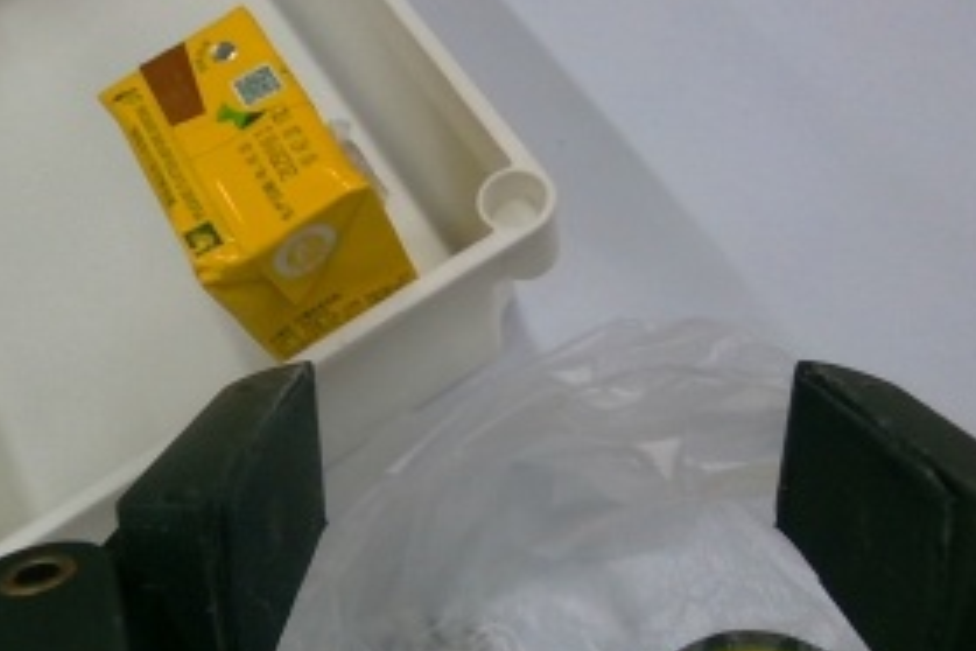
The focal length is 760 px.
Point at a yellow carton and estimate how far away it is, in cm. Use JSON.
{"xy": [271, 204], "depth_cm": 15.4}
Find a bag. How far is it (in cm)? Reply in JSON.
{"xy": [568, 645], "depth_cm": 21.9}
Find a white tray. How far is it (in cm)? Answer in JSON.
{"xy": [54, 344], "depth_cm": 27.9}
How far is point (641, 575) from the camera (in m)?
0.223
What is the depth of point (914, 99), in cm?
26.5
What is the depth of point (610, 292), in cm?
25.7
